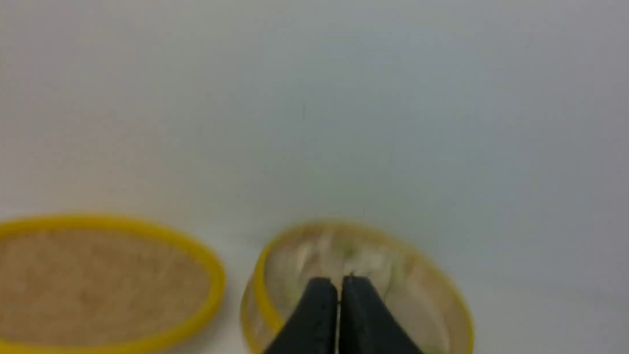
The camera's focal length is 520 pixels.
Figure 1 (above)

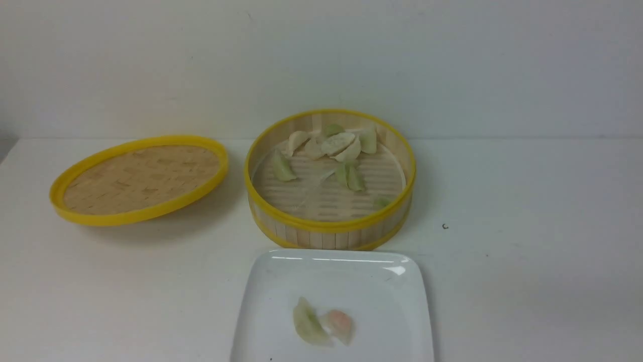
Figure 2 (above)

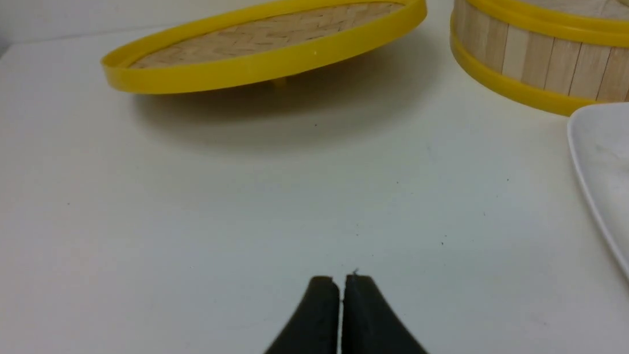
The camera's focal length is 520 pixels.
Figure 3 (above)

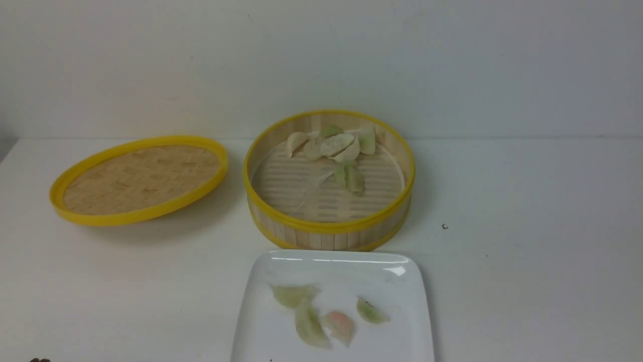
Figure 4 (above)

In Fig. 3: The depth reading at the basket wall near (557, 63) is 350mm.
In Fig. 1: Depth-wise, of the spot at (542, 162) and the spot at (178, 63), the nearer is the spot at (178, 63).
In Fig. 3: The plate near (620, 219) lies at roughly 283mm from the camera.
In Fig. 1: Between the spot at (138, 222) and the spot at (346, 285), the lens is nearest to the spot at (346, 285).
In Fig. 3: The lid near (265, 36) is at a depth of 481mm.
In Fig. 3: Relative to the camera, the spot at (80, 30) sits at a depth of 569mm.
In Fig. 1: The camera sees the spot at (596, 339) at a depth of 758mm.
